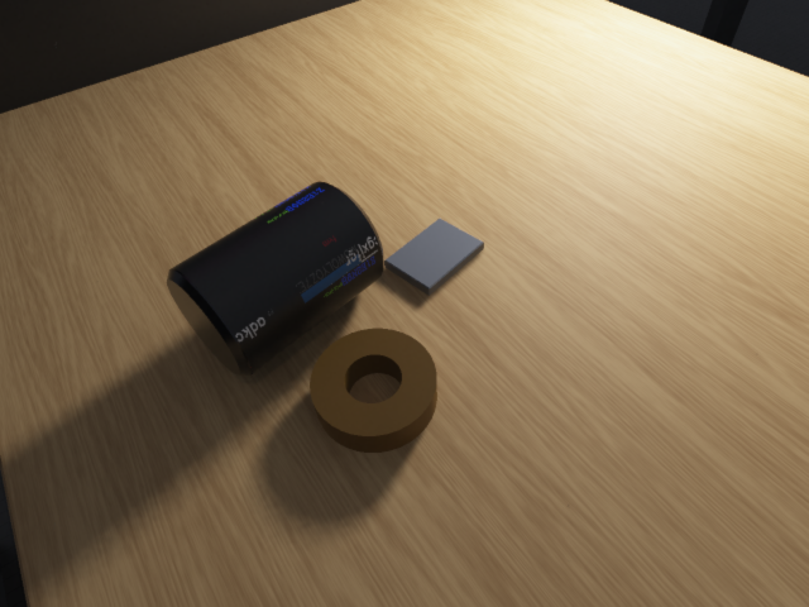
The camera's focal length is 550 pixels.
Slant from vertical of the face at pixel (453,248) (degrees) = 90
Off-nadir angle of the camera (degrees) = 41
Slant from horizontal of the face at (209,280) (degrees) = 13
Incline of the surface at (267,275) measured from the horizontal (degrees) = 37
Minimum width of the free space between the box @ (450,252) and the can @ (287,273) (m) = 0.015
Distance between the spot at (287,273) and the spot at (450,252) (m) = 0.129
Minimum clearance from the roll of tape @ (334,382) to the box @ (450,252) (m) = 0.047
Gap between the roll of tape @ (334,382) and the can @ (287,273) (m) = 0.016
